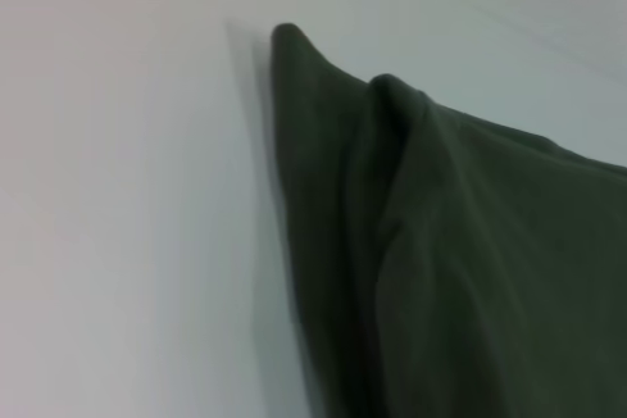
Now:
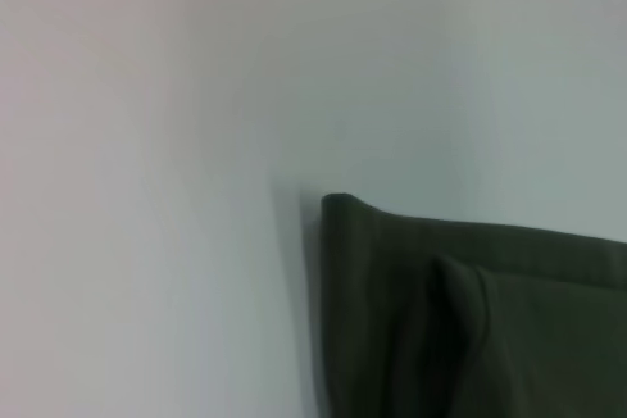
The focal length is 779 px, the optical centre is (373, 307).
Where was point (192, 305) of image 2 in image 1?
out of view
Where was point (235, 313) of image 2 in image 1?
out of view
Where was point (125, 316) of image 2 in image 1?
out of view
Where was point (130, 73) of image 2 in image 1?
[136, 236]
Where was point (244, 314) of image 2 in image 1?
out of view
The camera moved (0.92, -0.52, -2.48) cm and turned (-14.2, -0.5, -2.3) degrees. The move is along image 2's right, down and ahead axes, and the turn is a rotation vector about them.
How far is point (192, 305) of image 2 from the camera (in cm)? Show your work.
In image 1: out of view, so can't triangulate
Depth by eye ≈ 21.1 cm
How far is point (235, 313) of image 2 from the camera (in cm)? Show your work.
In image 1: out of view, so can't triangulate
Depth by eye ≈ 21.7 cm
